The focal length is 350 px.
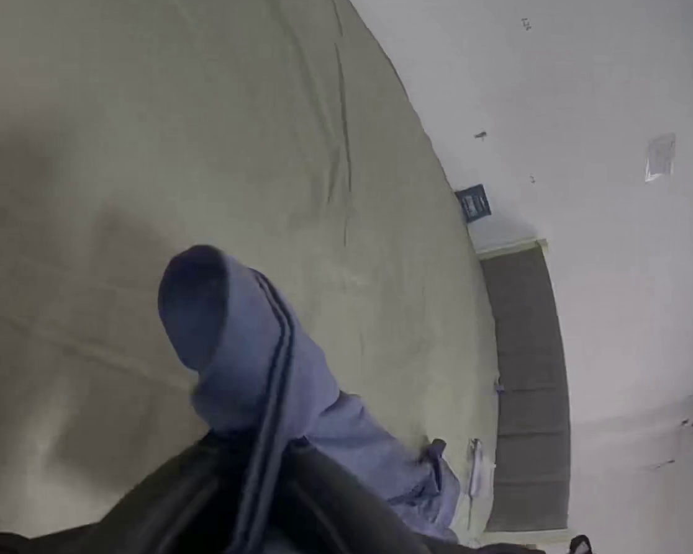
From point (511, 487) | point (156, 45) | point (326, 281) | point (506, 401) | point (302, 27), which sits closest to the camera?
point (156, 45)

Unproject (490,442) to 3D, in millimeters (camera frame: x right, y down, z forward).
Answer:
(493, 522, 1025)

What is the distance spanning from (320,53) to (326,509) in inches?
19.68

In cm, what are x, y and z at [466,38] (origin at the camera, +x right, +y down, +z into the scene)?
(40.7, -70.9, 89.4)

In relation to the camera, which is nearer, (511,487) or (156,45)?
(156,45)

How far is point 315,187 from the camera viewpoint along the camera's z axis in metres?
0.32

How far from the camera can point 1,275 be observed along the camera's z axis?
8.9cm

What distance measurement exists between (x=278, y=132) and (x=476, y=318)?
3.200 ft

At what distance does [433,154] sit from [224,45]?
38.12 inches

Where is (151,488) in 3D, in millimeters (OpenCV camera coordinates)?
(-42, 50, 63)

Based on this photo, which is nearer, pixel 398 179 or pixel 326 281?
pixel 326 281

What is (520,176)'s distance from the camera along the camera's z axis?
129.3 centimetres

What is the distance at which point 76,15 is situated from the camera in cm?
12.1

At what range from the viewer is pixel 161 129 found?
174 millimetres

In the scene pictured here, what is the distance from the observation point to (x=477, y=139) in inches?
46.80

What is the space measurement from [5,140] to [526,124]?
138.0 cm

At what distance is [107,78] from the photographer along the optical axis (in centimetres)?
14.2

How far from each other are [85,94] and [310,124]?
0.24 metres

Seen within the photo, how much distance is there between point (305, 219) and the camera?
0.29 m

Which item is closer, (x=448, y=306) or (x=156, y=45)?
(x=156, y=45)

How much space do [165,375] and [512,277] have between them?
151.6cm

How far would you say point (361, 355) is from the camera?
34.7 cm

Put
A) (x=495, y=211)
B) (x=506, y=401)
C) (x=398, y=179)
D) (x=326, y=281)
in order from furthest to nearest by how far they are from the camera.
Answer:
(x=495, y=211) → (x=506, y=401) → (x=398, y=179) → (x=326, y=281)
